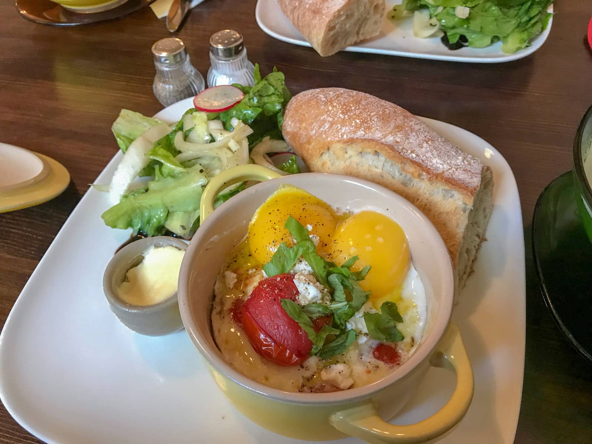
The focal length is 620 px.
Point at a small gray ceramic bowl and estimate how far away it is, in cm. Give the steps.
Pixel: (140, 313)
Opposite edges: (129, 244), (152, 335)
Size in pixels = sqrt((152 - 129)**2 + (335 - 244)**2) = 94 px
Actual size ~ 4.8 cm
Depth = focal length * actual size / size in pixels = 620 * 4.8 / 94 = 31.7 cm
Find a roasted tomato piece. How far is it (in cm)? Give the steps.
Pixel: (275, 322)
Opposite edges: (263, 280), (287, 364)
Size in pixels = sqrt((287 - 263)**2 + (364 - 280)**2) = 87 px
Actual size ~ 4.0 cm
Depth = focal length * actual size / size in pixels = 620 * 4.0 / 87 = 28.5 cm
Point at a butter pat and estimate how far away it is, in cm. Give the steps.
Pixel: (152, 277)
Opposite edges: (127, 302), (183, 250)
Size in pixels = sqrt((183 - 127)**2 + (302 - 250)**2) = 76 px
Actual size ~ 4.2 cm
Depth = focal length * actual size / size in pixels = 620 * 4.2 / 76 = 34.3 cm
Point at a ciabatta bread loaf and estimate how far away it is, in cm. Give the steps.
Pixel: (395, 162)
Opposite edges: (294, 96), (488, 221)
Size in pixels = sqrt((488 - 294)**2 + (221 - 96)**2) = 231 px
Actual size ~ 13.3 cm
Depth = focal length * actual size / size in pixels = 620 * 13.3 / 231 = 35.7 cm
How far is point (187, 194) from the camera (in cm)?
39.2
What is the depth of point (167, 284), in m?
0.33
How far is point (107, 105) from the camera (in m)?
0.49
